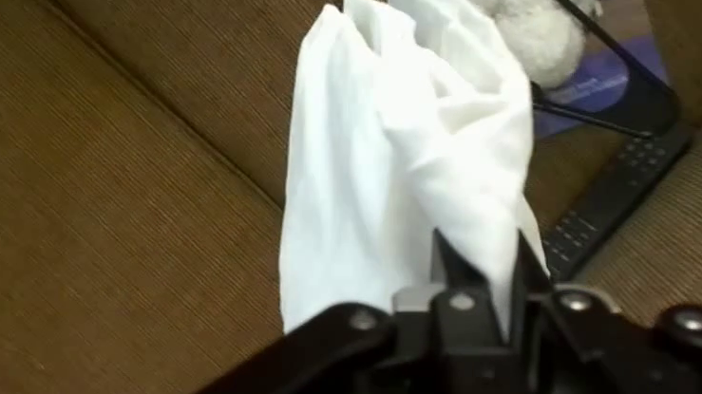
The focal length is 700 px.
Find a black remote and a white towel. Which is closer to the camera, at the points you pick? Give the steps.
Black remote: pixel (649, 156), depth ≈ 56.8 cm
White towel: pixel (412, 113), depth ≈ 16.0 cm
Comparison: 16.0 < 56.8
Closer to the camera: white towel
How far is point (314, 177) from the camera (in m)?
0.197
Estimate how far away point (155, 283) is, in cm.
64.7
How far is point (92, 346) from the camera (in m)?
0.661
